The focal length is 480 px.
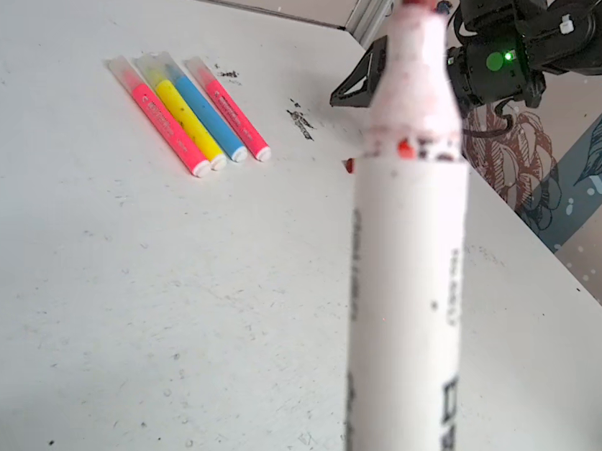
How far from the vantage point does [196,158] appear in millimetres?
412

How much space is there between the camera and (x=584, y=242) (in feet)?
2.168

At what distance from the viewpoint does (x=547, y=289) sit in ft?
1.833

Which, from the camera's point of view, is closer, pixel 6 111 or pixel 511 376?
pixel 6 111

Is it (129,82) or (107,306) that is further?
(129,82)

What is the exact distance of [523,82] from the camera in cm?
39.0

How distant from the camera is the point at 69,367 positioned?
0.914 ft

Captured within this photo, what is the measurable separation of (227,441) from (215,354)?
0.051 metres

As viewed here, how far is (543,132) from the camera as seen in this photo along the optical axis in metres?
0.675

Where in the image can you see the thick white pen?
[407, 307]

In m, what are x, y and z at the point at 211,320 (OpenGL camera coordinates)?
(-0.054, -0.056, -0.331)

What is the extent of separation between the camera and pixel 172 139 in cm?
42.1

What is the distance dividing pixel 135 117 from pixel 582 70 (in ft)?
1.205

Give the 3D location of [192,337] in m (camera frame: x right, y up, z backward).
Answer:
(-0.063, -0.063, -0.318)

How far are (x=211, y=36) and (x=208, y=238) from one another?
0.989 ft

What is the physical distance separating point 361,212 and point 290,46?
0.656m

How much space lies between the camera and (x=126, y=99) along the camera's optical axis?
1.454 ft

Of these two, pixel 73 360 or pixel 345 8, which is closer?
pixel 73 360
